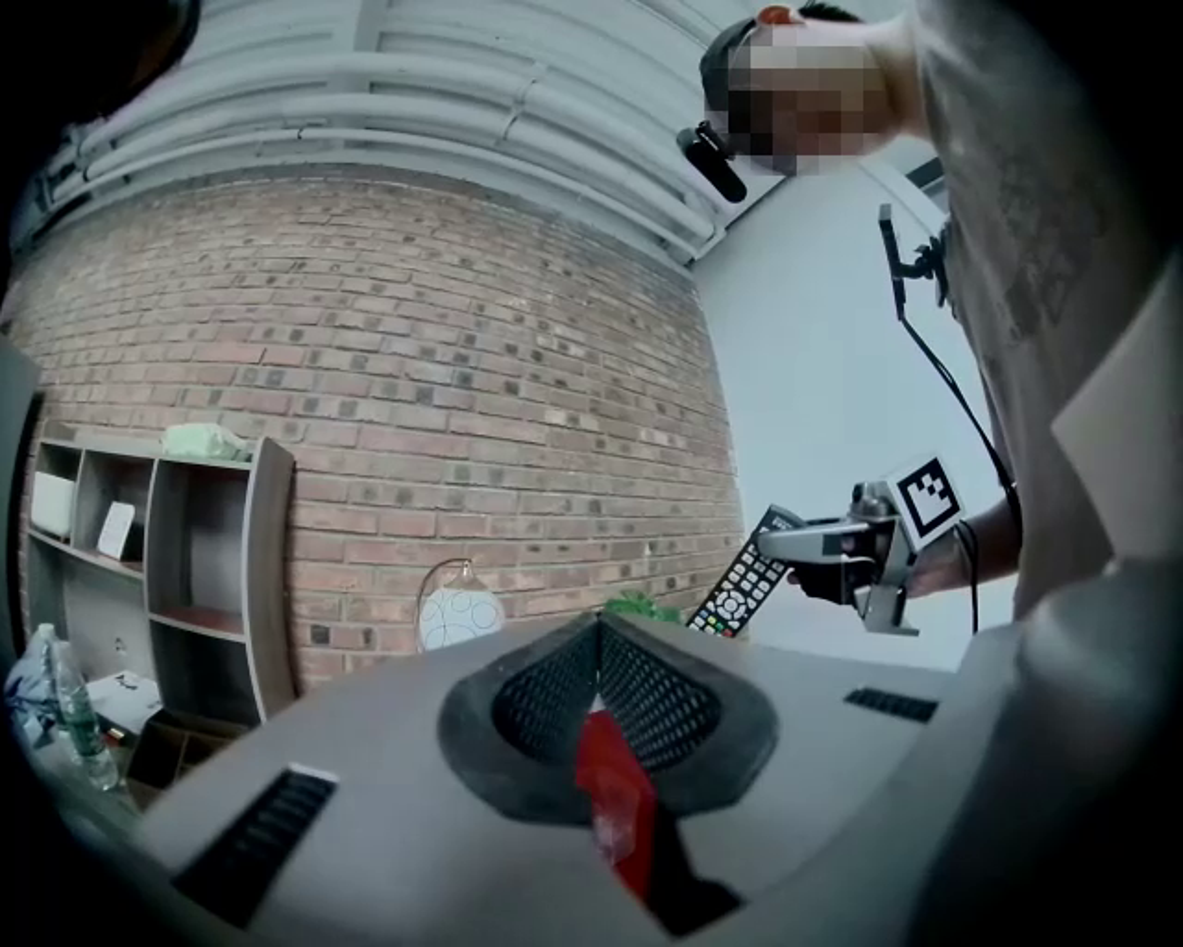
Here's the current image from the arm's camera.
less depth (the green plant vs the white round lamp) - the white round lamp
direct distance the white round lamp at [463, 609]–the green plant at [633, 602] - 0.376 m
